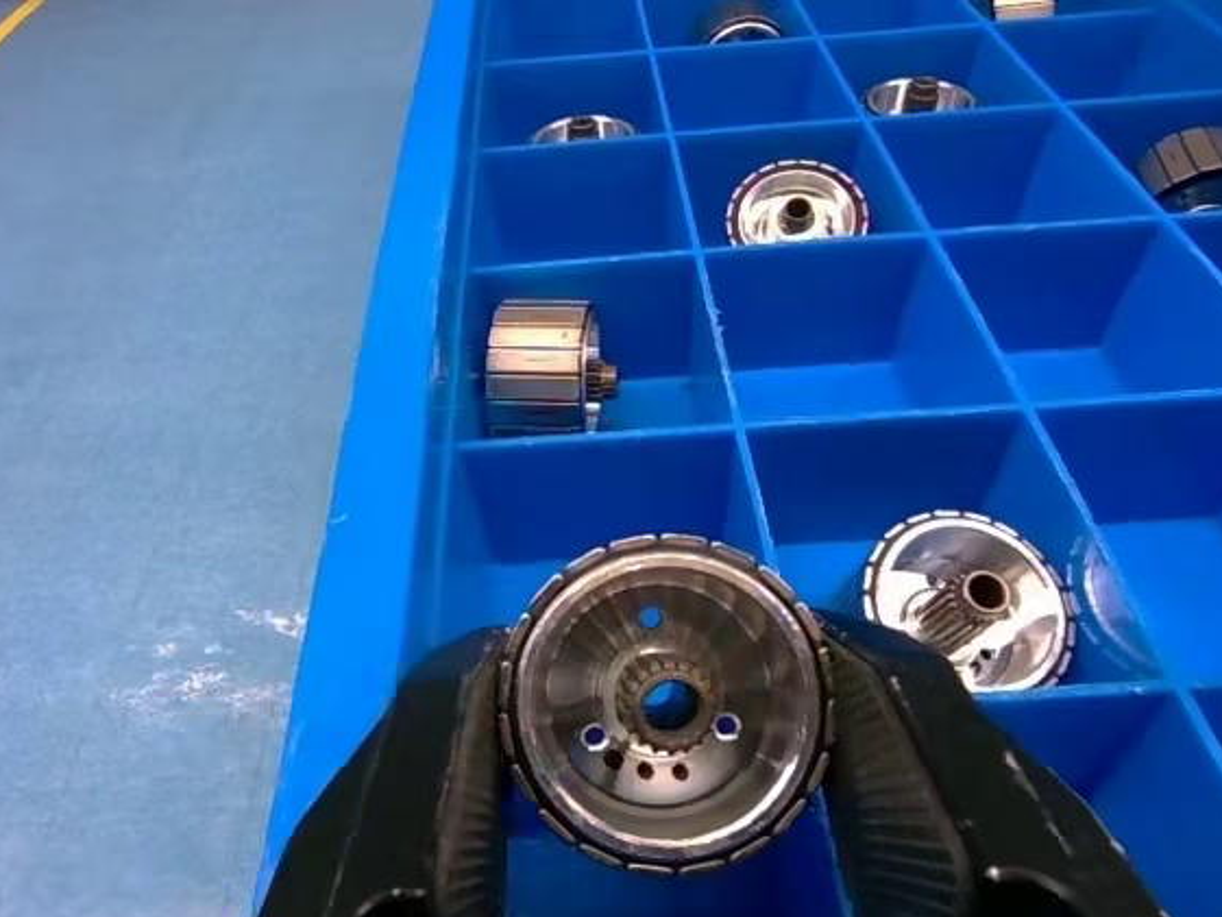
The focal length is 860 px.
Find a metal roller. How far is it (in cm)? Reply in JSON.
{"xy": [669, 702], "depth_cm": 10.1}
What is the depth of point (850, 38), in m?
0.25
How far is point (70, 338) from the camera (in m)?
0.26
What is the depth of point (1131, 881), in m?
0.06
